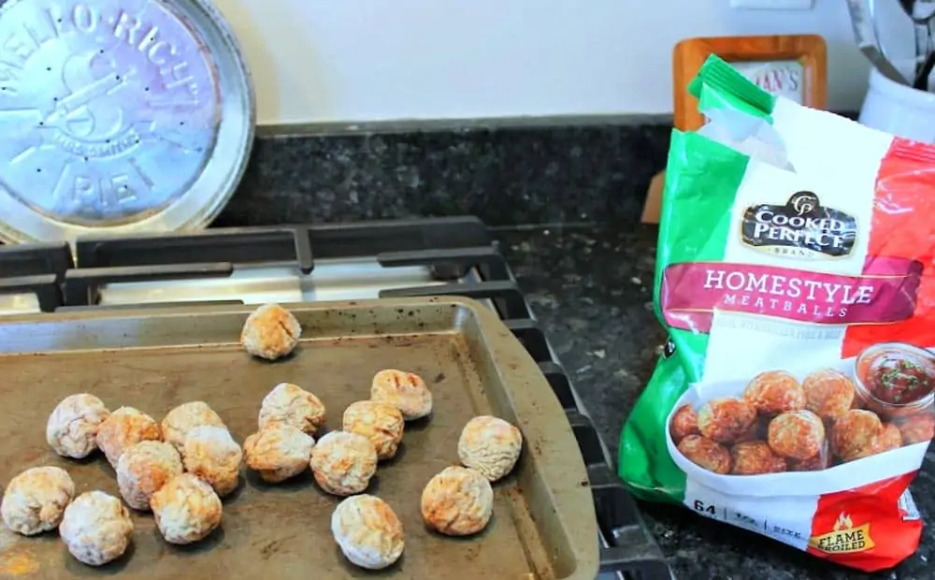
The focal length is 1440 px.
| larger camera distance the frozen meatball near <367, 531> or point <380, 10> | point <380, 10> |
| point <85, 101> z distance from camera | 30.7 inches |
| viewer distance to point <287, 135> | 32.4 inches |
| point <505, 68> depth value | 33.4 inches |
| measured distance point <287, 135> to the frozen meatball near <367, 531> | 12.6 inches |
